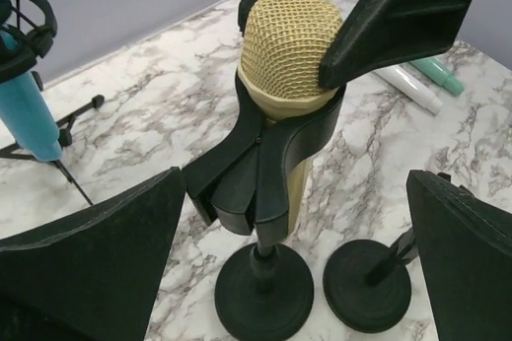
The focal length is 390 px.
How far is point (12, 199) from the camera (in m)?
0.45
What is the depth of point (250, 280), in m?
0.43
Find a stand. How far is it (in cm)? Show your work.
Pixel: (264, 285)
Edges: (215, 294), (313, 294)
Span in pixels = 313 − 215 = 98 px
Physical span ≈ 10.9 cm
Depth = focal length × physical span ÷ span in pixels = 390 × 10.9 ÷ 98 = 43.4 cm
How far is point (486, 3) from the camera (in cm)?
79.8
